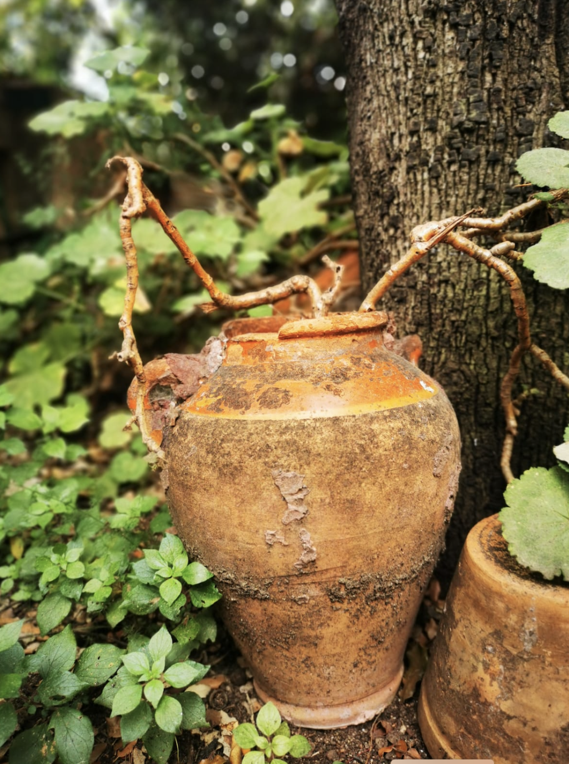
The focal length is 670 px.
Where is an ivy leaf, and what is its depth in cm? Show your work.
Pixel: (538, 520)
Edges: (534, 468), (544, 577)
Size in the image = √((544 − 534)² + (577 − 468)²) = 109 px
True size ≈ 10.5 cm
Depth = focal length × true size / size in the image = 670 × 10.5 / 109 = 64.5 cm
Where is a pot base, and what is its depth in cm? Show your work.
Pixel: (337, 711)
Edges: (263, 702), (393, 698)
Size in the image = √((393 − 263)² + (702 − 698)²) = 130 px
True size ≈ 13.9 cm
Depth = focal length × true size / size in the image = 670 × 13.9 / 130 = 71.6 cm
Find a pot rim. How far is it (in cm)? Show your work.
Pixel: (305, 325)
Edges: (221, 328), (388, 321)
Size in the image = √((388 − 221)² + (328 − 321)²) = 167 px
True size ≈ 17.2 cm
Depth = focal length × true size / size in the image = 670 × 17.2 / 167 = 69.0 cm
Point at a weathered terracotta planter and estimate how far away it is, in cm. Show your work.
Pixel: (315, 505)
Edges: (303, 321), (330, 725)
Size in the image = √((330 − 303)² + (725 − 321)²) = 405 px
True size ≈ 39.4 cm
Depth = focal length × true size / size in the image = 670 × 39.4 / 405 = 65.2 cm
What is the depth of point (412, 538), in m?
0.650
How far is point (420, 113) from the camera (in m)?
0.827
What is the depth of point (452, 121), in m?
0.808
